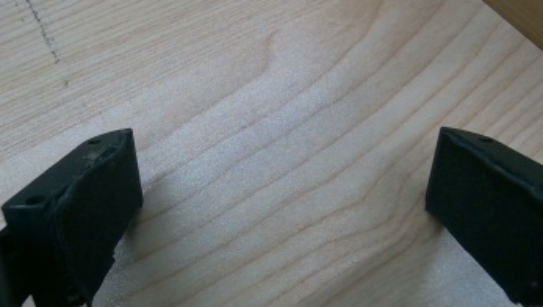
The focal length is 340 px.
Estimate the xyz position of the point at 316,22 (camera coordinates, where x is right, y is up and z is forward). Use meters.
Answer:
(0.017, 0.049, 0.127)

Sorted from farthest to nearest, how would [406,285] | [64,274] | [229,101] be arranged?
[229,101], [406,285], [64,274]

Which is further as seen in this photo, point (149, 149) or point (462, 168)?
point (149, 149)

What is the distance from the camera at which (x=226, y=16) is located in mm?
126

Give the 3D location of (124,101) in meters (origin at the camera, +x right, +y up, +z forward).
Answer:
(-0.048, 0.017, 0.109)

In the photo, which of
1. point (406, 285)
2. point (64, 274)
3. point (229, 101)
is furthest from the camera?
point (229, 101)

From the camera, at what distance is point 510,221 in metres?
0.066

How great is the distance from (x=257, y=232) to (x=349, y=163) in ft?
0.115

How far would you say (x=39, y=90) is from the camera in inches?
4.32

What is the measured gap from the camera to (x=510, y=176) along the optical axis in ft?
0.217

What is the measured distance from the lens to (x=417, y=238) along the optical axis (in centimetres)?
9.6

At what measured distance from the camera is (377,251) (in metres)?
0.094

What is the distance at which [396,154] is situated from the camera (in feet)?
0.348

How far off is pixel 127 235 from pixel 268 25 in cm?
8.6

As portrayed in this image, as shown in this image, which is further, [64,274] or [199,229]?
[199,229]

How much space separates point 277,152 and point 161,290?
5.0 cm

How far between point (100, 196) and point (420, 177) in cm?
8.7

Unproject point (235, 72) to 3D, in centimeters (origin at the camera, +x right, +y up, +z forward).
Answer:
(-1.2, 2.8, 11.6)

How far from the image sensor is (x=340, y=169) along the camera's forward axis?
10.3 cm

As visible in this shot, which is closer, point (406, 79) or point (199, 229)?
point (199, 229)

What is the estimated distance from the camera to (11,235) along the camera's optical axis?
0.057 metres

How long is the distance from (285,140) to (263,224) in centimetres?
2.7

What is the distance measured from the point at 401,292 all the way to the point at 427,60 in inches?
3.13
